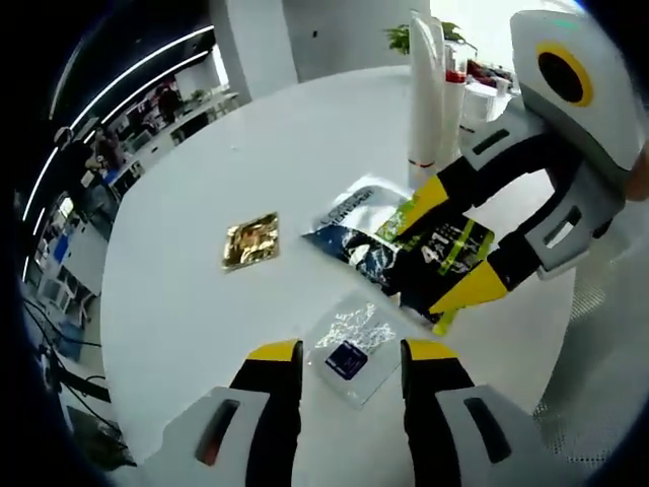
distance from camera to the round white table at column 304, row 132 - 36.6 centimeters
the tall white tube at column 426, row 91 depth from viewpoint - 13.5 centimeters
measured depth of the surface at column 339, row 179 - 25.4 centimeters
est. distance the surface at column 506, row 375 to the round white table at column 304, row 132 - 45.9 centimeters
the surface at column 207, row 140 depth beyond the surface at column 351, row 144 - 20.2 centimeters
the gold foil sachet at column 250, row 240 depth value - 21.3 centimeters
